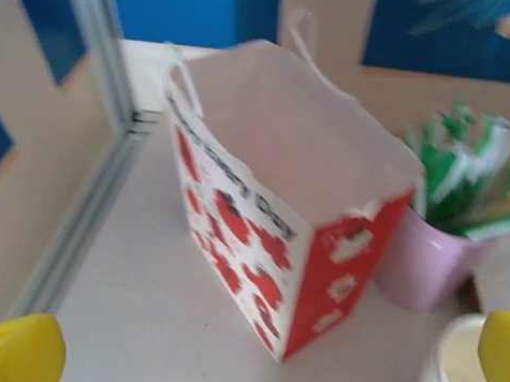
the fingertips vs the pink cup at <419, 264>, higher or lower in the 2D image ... lower
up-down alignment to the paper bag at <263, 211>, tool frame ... down 3.5 inches
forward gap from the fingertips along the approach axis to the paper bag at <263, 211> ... 8.1 inches
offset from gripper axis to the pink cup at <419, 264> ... right 6.4 inches, down 8.2 inches
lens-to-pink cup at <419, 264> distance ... 17.9 inches
